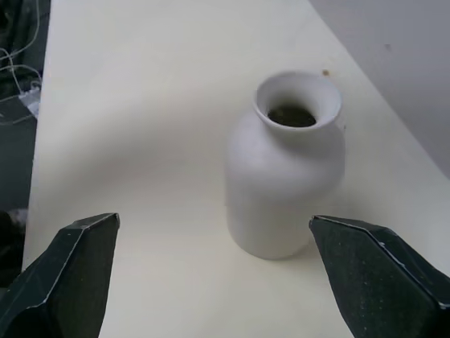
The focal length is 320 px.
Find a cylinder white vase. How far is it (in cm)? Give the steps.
Location: (284, 171)
Endpoints: (226, 165), (344, 165)
Size in the image = 344 - 226 = 118 px
Real size ≈ 7.6 cm
Depth = focal length × real size / size in the image = 320 × 7.6 / 118 = 20.6 cm
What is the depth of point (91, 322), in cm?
7.5
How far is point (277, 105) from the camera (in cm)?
19.4
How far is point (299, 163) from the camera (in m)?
0.185
